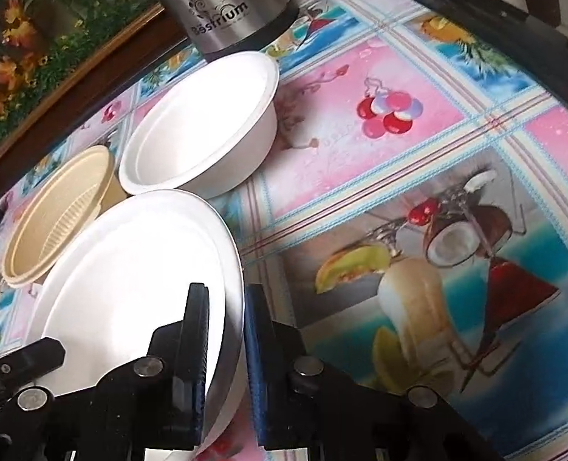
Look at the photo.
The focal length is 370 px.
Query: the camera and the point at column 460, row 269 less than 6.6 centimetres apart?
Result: nope
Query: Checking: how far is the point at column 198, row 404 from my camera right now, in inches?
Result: around 2.9 inches
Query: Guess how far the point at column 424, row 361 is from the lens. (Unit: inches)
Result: around 5.2 inches
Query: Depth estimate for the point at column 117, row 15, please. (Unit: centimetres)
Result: around 98.5 centimetres
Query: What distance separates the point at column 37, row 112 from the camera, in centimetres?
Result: around 106.9 centimetres
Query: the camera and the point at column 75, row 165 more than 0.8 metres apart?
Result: nope
